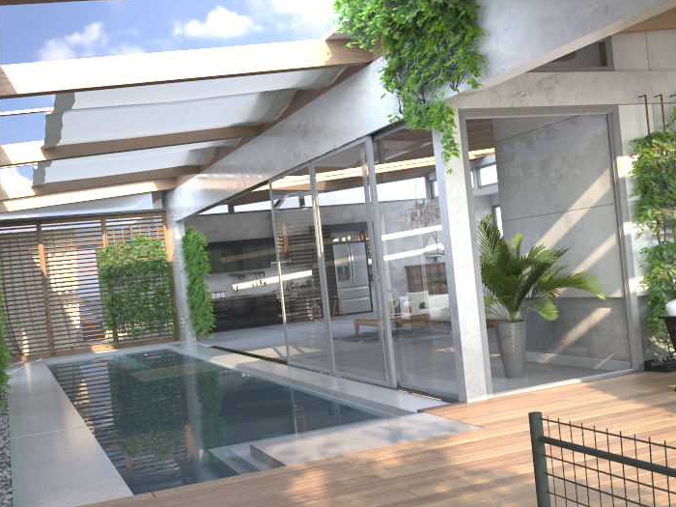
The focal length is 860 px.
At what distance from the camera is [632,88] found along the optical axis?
851 centimetres

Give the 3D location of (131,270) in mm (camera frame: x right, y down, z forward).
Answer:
(-4743, 403, 19779)

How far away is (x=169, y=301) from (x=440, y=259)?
520 inches

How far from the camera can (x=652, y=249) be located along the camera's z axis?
8386mm

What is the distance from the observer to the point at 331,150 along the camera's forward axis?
10130 millimetres

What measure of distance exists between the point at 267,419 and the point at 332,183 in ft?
10.4

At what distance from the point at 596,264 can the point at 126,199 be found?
13.9m

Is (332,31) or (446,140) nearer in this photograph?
(446,140)

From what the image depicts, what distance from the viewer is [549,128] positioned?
820cm

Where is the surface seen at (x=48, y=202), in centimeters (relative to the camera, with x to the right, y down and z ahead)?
(-604, -107, 1803)

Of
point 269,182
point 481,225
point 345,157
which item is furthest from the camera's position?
point 269,182

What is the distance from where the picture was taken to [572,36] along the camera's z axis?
587 cm

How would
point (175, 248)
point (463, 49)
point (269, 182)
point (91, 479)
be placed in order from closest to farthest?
point (91, 479)
point (463, 49)
point (269, 182)
point (175, 248)

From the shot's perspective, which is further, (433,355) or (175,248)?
(175,248)

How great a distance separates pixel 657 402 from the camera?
6793 mm

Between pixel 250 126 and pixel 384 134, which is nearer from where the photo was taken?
pixel 384 134

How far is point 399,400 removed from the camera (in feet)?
27.5

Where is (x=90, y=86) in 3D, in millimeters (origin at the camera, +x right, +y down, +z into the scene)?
(-2255, -1520, 7880)

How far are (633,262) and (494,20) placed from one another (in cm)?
307

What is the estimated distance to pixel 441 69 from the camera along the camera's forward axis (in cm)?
731

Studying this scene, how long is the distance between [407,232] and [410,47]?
1.96m

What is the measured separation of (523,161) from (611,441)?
3.24m

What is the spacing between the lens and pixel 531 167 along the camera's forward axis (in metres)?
8.11
